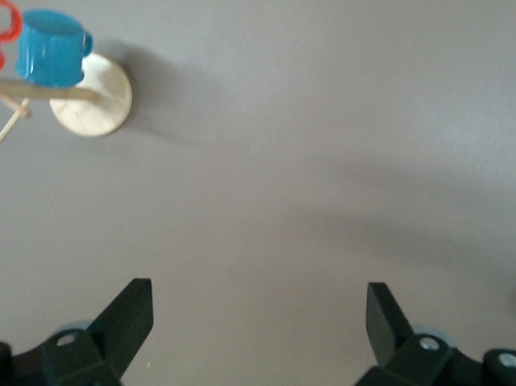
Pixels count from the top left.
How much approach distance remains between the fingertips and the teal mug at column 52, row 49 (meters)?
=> Around 0.277 meters to go.
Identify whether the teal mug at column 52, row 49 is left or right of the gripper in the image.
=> Left.
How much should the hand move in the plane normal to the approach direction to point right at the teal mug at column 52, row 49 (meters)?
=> Go 0.261 meters to the left and 0.175 meters up.
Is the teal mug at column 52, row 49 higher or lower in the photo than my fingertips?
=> The teal mug at column 52, row 49 is higher in the photo.
